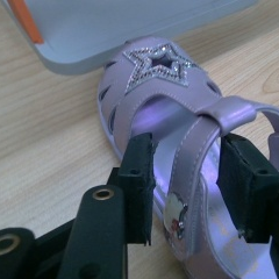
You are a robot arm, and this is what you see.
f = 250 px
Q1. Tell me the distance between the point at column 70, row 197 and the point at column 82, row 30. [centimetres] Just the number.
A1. 13.3

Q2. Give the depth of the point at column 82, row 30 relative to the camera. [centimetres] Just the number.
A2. 20.5

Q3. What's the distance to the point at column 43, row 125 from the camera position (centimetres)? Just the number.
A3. 17.1

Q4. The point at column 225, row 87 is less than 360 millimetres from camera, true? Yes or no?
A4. yes

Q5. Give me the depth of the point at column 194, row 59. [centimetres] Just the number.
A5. 20.9

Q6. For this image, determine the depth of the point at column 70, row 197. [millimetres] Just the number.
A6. 148

